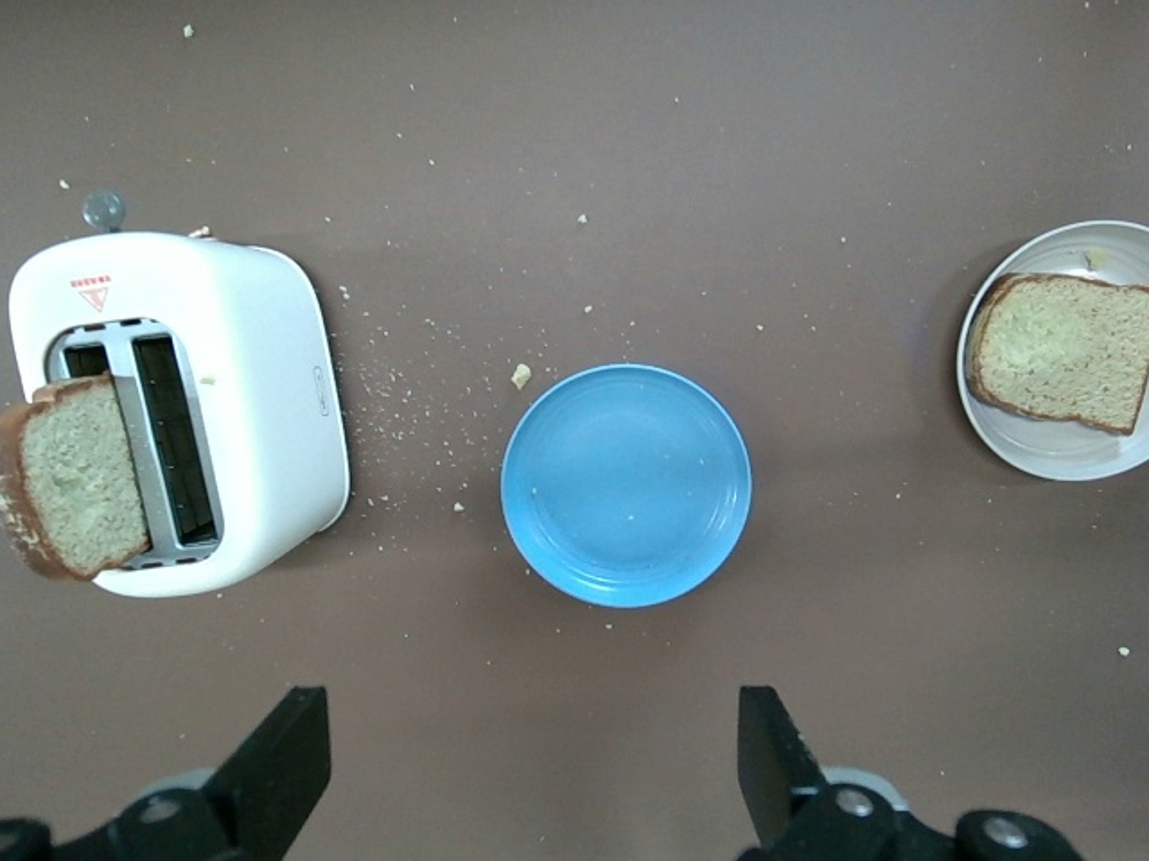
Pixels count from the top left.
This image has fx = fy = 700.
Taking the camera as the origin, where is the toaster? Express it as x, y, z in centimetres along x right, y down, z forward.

[-21.8, -6.4, 40.1]

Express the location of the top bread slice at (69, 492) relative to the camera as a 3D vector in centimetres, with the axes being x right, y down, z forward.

[-27.5, 2.9, 37.0]

